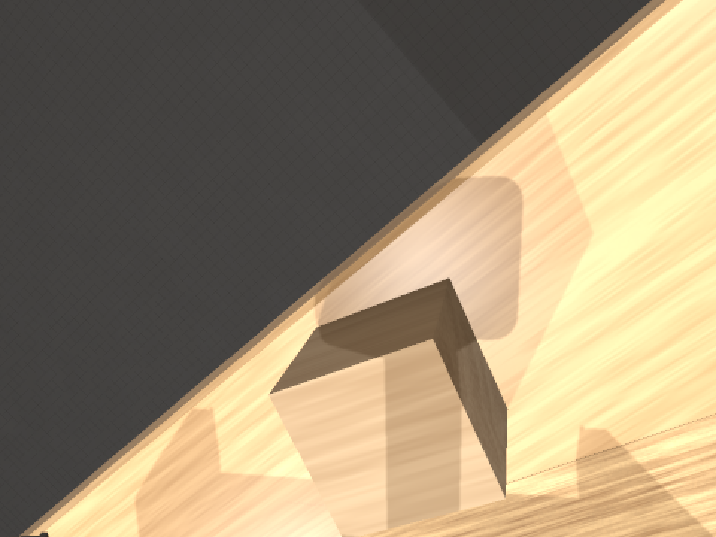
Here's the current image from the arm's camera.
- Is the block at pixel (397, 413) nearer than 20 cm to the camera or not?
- yep
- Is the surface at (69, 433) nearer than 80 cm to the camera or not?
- nope
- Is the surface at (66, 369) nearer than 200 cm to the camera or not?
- yep
